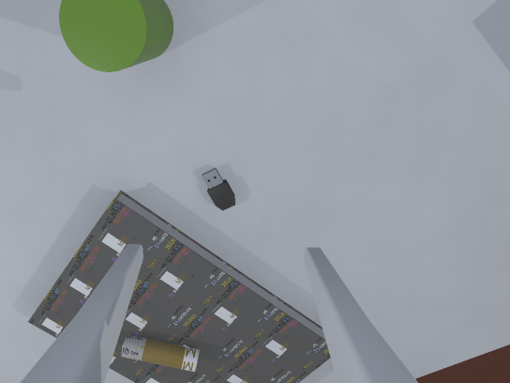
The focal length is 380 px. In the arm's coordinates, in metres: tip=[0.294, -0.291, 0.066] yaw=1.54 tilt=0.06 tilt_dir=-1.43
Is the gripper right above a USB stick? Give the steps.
USB stick: at (218, 190)
Spot straight below the gripper: (236, 155)
Gap right in the image ≈ -0.012 m
Gap up in the image ≈ -0.025 m
Image right, in the arm's axes = (cos(yaw), sin(yaw)) = (cos(1.54), sin(1.54)) = (0.031, 1.000)
Image up, in the arm's axes = (-sin(yaw), cos(yaw)) = (-1.000, 0.031)
Move = gap right * image right + gap up * image up = -0.012 * (0.031, 1.000) + (-0.025) * (-1.000, 0.031) = (0.025, -0.013) m
Target = tip + move = (0.294, -0.291) + (0.025, -0.013) = (0.319, -0.304) m
Distance to move = sqrt(0.025^2 + (-0.013)^2) = 0.028 m
Lined up (within 0.02 m)? 0.028 >= 0.02, so no
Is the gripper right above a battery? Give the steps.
Battery: at (159, 353)
Spot straight below the gripper: (236, 155)
Gap right in the image ≈ -0.059 m
Gap up in the image ≈ -0.169 m
Image right, in the arm's axes = (cos(yaw), sin(yaw)) = (cos(1.54), sin(1.54)) = (0.031, 1.000)
Image up, in the arm's axes = (-sin(yaw), cos(yaw)) = (-1.000, 0.031)
Move = gap right * image right + gap up * image up = -0.059 * (0.031, 1.000) + (-0.169) * (-1.000, 0.031) = (0.167, -0.064) m
Target = tip + move = (0.294, -0.291) + (0.167, -0.064) = (0.461, -0.355) m
Distance to move = sqrt(0.167^2 + (-0.064)^2) = 0.179 m
Lined up (within 0.02 m)? 0.179 >= 0.02, so no
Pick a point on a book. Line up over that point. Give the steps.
Book: at (190, 314)
Spot straight below the gripper: (236, 155)
Gap right in the image ≈ -0.034 m
Gap up in the image ≈ -0.137 m
Image right, in the arm's axes = (cos(yaw), sin(yaw)) = (cos(1.54), sin(1.54)) = (0.031, 1.000)
Image up, in the arm's axes = (-sin(yaw), cos(yaw)) = (-1.000, 0.031)
Move = gap right * image right + gap up * image up = -0.034 * (0.031, 1.000) + (-0.137) * (-1.000, 0.031) = (0.136, -0.038) m
Target = tip + move = (0.294, -0.291) + (0.136, -0.038) = (0.430, -0.329) m
Distance to move = sqrt(0.136^2 + (-0.038)^2) = 0.141 m
Lined up already (within 0.02 m)? 0.141 >= 0.02, so no
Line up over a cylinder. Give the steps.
Cylinder: at (113, 23)
Spot straight below the gripper: (236, 155)
Gap right in the image ≈ -0.060 m
Gap up in the image ≈ 0.086 m
Image right, in the arm's axes = (cos(yaw), sin(yaw)) = (cos(1.54), sin(1.54)) = (0.031, 1.000)
Image up, in the arm's axes = (-sin(yaw), cos(yaw)) = (-1.000, 0.031)
Move = gap right * image right + gap up * image up = -0.060 * (0.031, 1.000) + 0.086 * (-1.000, 0.031) = (-0.088, -0.057) m
Target = tip + move = (0.294, -0.291) + (-0.088, -0.057) = (0.206, -0.348) m
Distance to move = sqrt((-0.088)^2 + (-0.057)^2) = 0.105 m
Lined up already (within 0.02 m)? 0.105 >= 0.02, so no
